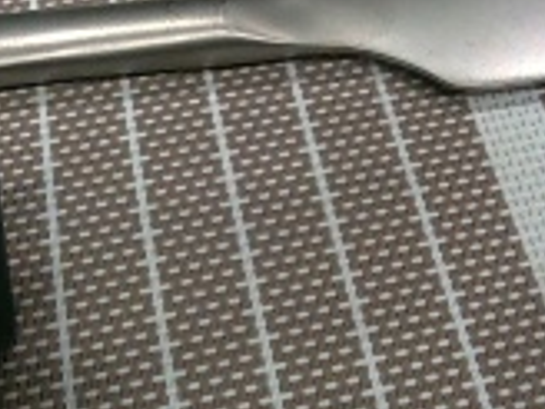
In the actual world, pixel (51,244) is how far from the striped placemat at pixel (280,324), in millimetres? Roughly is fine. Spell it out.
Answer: thirty-four millimetres
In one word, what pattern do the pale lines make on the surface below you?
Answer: Stripes
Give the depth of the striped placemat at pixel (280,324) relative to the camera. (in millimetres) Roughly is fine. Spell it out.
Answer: ninety-seven millimetres
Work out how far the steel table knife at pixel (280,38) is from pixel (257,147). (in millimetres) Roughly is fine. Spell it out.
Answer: eighteen millimetres
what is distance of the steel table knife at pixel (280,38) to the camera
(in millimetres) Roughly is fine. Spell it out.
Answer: one hundred nine millimetres
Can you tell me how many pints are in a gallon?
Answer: There are 8 pints in a gallon.
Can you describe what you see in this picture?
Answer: A shiny metal utensil lies across the top of a brown woven surface with pale stripes, and a bit of something dark shows at the left edge.
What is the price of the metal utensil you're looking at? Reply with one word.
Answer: Unknown
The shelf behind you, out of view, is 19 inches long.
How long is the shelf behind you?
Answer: 19 inches
